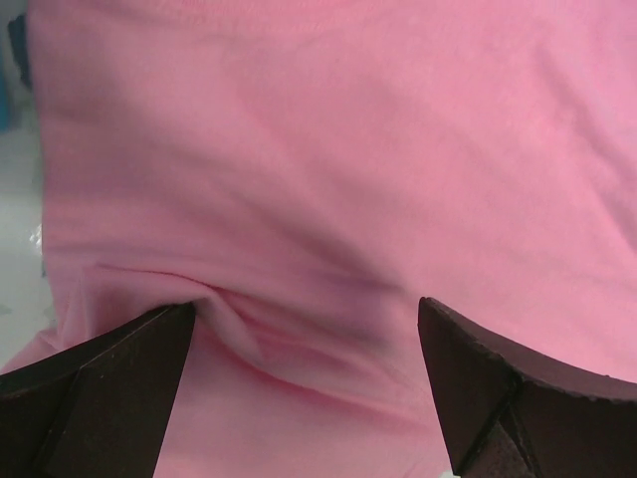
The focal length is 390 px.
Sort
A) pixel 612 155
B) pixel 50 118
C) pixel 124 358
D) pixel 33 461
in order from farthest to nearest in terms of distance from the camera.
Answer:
1. pixel 612 155
2. pixel 50 118
3. pixel 124 358
4. pixel 33 461

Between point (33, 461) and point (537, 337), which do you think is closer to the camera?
point (33, 461)

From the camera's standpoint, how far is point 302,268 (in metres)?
0.157

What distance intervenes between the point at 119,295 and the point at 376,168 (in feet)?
0.352

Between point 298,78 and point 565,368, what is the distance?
12.3 cm

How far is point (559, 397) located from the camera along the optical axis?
0.061m

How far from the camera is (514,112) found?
0.547ft

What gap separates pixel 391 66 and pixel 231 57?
6.1 centimetres

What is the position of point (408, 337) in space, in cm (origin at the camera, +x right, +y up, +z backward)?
(3.7, -4.2, -17.3)

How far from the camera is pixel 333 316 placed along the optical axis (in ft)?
0.529

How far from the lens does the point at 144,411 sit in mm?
107

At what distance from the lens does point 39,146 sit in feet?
0.419

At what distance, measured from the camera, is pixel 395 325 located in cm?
17.0

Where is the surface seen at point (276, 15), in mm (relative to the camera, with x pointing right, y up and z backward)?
(-17, 80, -137)

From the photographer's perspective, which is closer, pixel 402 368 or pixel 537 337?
pixel 402 368

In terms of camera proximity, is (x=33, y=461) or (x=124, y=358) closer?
(x=33, y=461)

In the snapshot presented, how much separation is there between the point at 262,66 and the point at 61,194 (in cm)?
8.3

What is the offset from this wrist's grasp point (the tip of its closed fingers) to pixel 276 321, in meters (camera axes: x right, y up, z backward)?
(-0.012, -0.008, -0.010)

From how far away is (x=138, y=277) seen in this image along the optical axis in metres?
0.138

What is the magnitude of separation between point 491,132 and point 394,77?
50 mm

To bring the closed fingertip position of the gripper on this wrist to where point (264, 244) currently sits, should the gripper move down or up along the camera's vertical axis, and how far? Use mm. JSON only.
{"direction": "up", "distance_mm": 24}

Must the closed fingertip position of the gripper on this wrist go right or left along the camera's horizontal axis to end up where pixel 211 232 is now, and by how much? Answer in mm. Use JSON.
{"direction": "left", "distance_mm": 34}

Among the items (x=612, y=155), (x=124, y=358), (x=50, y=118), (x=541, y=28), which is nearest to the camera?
(x=124, y=358)

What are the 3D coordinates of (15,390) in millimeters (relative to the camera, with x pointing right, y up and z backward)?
(-54, -26, -67)

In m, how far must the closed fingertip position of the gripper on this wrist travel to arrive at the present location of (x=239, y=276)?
0.027

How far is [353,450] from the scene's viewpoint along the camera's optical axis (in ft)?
0.593

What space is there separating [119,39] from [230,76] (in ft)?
0.120
